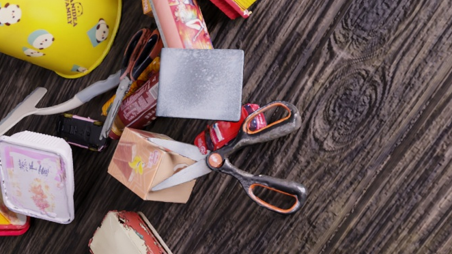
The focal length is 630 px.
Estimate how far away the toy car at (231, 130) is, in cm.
89.0
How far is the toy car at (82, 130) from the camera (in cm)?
111.9
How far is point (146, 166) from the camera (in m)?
0.902
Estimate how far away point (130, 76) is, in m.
0.997
